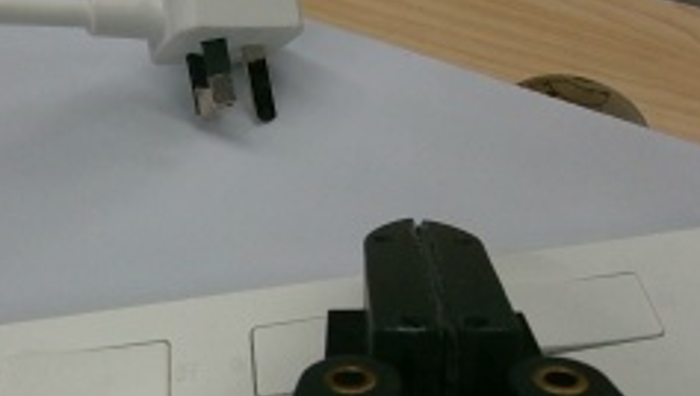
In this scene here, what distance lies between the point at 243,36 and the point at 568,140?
3.63 inches

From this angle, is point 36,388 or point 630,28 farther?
point 630,28

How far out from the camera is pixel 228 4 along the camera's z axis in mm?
161

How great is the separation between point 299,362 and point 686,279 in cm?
7.5

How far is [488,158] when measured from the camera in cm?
17.4

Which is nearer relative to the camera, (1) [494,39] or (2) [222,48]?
(2) [222,48]

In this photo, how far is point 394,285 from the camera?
86 mm

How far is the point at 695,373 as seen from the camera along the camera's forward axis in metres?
0.108

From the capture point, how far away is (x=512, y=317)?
7.7 cm

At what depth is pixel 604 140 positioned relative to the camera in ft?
0.583

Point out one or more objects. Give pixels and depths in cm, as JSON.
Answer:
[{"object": "plug", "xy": [220, 22], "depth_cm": 16.0}, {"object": "white power strip", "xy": [651, 370], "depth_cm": 10.8}]

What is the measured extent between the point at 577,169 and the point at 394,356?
113 millimetres

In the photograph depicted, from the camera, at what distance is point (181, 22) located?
15.9 cm

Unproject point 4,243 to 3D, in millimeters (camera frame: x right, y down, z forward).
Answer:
(-85, 11, 158)

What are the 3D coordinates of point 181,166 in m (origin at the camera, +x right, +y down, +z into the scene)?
(-0.045, -0.008, 0.173)

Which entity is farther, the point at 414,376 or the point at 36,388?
the point at 36,388

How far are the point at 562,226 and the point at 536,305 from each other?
4.8 centimetres

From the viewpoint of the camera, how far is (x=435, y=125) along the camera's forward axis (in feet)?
0.597
